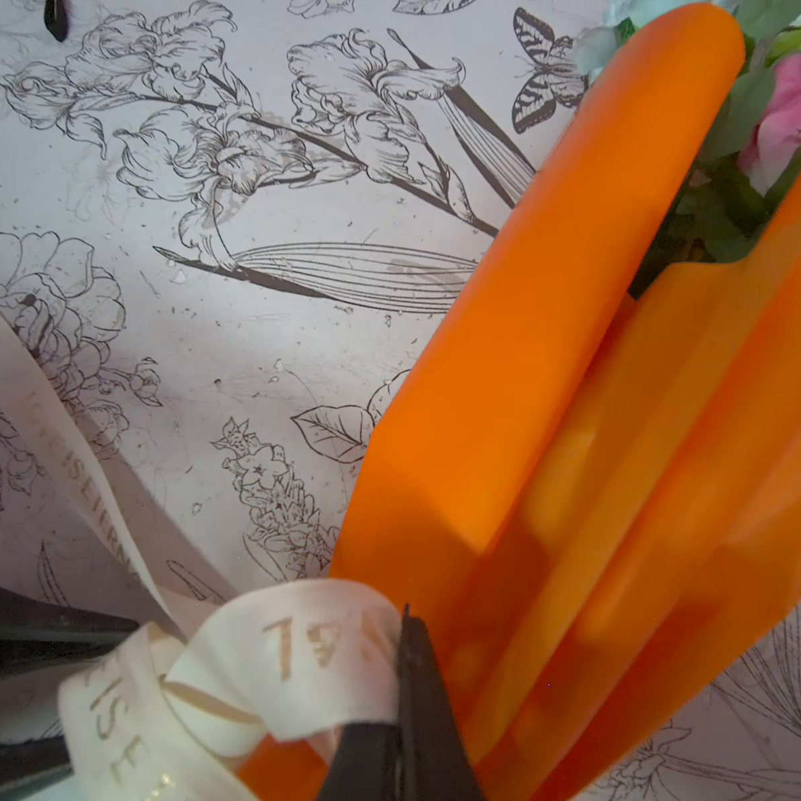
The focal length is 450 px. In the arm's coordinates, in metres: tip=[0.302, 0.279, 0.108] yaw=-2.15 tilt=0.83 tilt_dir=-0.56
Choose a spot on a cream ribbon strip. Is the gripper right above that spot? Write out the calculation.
Cream ribbon strip: at (285, 663)
Where the gripper would land: (395, 612)
Gap right in the picture: about -0.017 m
Gap up in the picture: about 0.001 m
Picture right, in the arm's axes = (cos(yaw), sin(yaw)) = (cos(-2.15), sin(-2.15)) = (-0.547, -0.837)
Picture up, in the arm's axes = (-sin(yaw), cos(yaw)) = (0.837, -0.547)
Move = gap right * picture right + gap up * picture up = -0.017 * (-0.547, -0.837) + 0.001 * (0.837, -0.547) = (0.010, 0.014) m
Goal = tip + move = (0.302, 0.279) + (0.010, 0.014) = (0.312, 0.293) m
Distance to move = sqrt(0.010^2 + 0.014^2) = 0.017 m
Lined up (within 0.02 m)? 0.017 < 0.02, so yes
